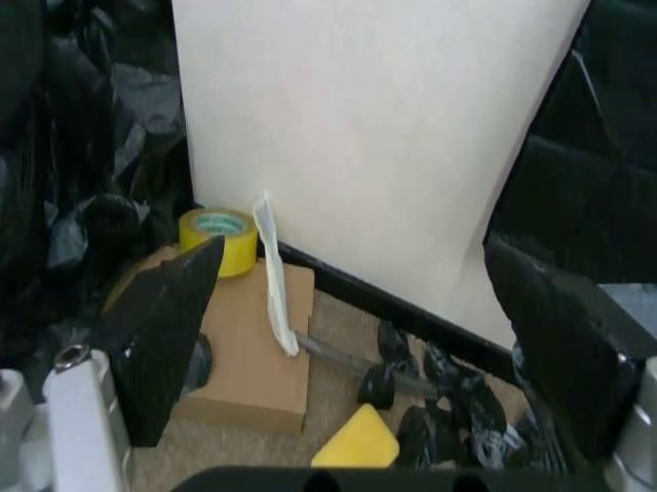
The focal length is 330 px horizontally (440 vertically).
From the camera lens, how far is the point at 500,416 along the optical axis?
53.4 cm

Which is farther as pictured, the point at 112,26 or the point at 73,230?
the point at 112,26

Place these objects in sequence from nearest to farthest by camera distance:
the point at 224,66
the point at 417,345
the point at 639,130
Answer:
the point at 639,130, the point at 224,66, the point at 417,345

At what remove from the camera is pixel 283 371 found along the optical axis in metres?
0.46

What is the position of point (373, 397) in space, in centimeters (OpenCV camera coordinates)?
(7.1, 16.7, 49.7)

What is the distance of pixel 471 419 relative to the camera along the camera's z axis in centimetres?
52.4

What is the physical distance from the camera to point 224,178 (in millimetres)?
559

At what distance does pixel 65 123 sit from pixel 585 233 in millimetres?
613

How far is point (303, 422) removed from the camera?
1.515ft

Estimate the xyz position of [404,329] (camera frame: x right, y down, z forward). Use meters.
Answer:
(0.140, 0.108, 0.589)

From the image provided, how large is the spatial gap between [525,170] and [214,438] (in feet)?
1.51

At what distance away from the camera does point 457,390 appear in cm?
54.9

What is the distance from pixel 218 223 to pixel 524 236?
0.44 meters

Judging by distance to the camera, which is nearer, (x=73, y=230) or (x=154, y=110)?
(x=73, y=230)

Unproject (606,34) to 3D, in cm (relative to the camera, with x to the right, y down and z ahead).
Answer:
(24.4, -14.0, 28.7)

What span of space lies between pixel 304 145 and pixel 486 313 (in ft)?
1.12

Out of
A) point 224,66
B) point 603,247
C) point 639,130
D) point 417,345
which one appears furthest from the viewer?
point 417,345

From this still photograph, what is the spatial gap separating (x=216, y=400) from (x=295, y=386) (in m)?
0.10

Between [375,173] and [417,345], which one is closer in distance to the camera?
[375,173]

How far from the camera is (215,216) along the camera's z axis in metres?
0.55

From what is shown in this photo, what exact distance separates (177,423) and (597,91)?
1.844 feet

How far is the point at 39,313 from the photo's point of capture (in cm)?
37.0

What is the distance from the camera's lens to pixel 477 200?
43.2cm
